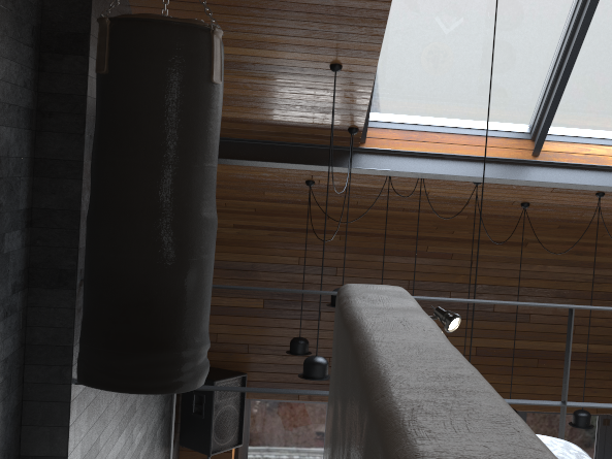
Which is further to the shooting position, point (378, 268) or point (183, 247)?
point (378, 268)

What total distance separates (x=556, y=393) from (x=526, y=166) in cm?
326

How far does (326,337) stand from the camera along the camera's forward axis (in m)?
8.92

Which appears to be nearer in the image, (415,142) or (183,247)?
(183,247)

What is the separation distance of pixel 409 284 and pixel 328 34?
13.8 ft

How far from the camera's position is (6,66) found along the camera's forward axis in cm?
364

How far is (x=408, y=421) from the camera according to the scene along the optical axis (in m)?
1.36

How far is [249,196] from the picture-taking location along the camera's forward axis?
7762 mm

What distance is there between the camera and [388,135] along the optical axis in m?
6.67

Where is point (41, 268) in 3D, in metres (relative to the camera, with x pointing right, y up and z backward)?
(-1.17, -0.17, -4.19)

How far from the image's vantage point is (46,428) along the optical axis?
167 inches

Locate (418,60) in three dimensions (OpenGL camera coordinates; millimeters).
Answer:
(775, 1166, -6255)

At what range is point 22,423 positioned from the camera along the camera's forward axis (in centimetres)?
423

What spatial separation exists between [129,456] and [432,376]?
15.3ft

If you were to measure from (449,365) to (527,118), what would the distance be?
16.9 feet

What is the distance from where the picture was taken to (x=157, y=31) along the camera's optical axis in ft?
9.99

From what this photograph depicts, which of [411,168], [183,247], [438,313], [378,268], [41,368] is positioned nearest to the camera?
[438,313]

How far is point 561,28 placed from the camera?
595 cm

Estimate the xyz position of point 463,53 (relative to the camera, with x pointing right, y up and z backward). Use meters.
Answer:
(1.08, 1.21, -6.18)

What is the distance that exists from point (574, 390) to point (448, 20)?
4.61 metres

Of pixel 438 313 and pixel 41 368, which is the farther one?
pixel 41 368

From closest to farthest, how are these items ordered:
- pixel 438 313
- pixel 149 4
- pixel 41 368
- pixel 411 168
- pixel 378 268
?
pixel 438 313, pixel 41 368, pixel 149 4, pixel 411 168, pixel 378 268

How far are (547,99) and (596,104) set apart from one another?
17.0 inches
